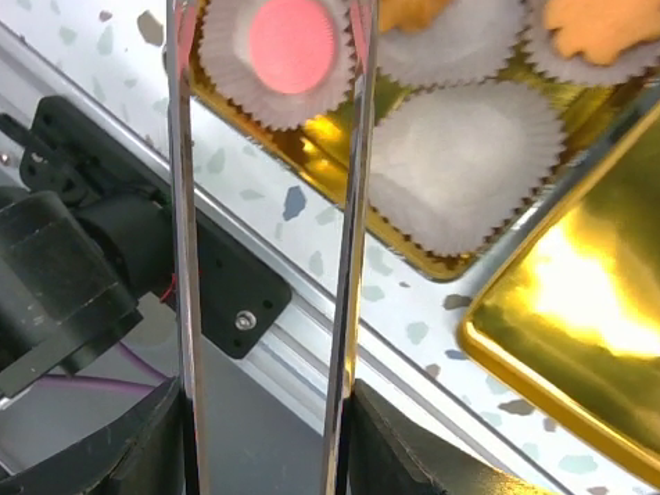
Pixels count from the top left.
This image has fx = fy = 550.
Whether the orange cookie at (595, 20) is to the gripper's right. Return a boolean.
true

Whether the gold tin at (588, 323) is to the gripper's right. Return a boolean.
true

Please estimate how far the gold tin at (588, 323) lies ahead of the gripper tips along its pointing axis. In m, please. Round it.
0.10 m

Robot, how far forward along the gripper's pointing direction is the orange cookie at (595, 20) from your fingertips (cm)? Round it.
14 cm

